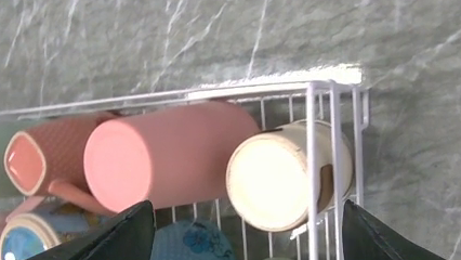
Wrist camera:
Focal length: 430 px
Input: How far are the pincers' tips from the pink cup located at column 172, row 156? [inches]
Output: Straight-line range from the fingertips to the pink cup located at column 172, row 156: 5.3 inches.
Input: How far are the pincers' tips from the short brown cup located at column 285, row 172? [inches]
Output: Straight-line range from the fingertips to the short brown cup located at column 285, row 172: 4.7 inches.
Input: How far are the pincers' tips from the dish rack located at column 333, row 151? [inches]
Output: Straight-line range from the fingertips to the dish rack located at column 333, row 151: 5.4 inches.
